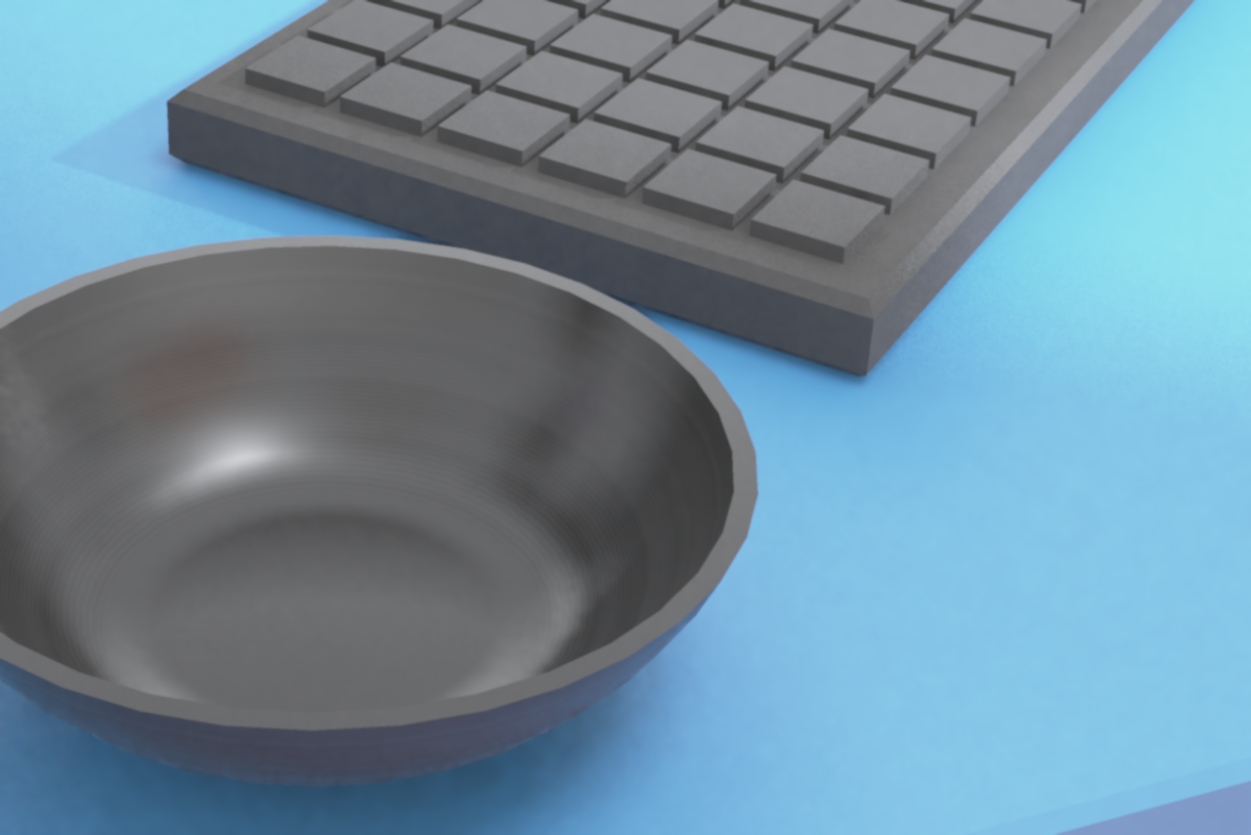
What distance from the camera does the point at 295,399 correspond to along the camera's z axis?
362mm

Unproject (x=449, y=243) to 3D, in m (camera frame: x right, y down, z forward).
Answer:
(-0.029, -0.028, 0.423)

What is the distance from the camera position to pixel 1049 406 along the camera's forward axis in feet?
1.295

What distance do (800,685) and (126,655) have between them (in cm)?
8.6

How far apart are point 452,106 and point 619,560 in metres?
0.124

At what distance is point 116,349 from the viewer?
0.352 m

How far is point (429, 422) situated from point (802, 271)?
0.227 feet

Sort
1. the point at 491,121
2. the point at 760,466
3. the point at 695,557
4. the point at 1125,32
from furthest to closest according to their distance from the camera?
1. the point at 1125,32
2. the point at 491,121
3. the point at 760,466
4. the point at 695,557

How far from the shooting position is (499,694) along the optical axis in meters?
0.282

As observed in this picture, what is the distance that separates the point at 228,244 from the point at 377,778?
0.323ft

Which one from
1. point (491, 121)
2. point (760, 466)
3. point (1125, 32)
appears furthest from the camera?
point (1125, 32)

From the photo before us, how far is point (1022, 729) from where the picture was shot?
329 mm

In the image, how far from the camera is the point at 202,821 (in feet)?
1.002

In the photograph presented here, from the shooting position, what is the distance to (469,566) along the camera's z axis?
344 millimetres

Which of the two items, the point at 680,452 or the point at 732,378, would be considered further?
the point at 732,378

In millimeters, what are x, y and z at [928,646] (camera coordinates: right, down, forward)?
(40, 30, 342)

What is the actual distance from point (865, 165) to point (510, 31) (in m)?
0.074

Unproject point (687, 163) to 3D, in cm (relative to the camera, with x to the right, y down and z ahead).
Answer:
(1.0, -4.1, 41.8)

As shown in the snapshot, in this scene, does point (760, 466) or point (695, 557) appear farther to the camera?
point (760, 466)

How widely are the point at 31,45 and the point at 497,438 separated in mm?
168

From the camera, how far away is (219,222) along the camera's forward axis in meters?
0.427

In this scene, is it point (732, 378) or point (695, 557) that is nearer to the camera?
point (695, 557)

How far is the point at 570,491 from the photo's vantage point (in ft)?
1.146
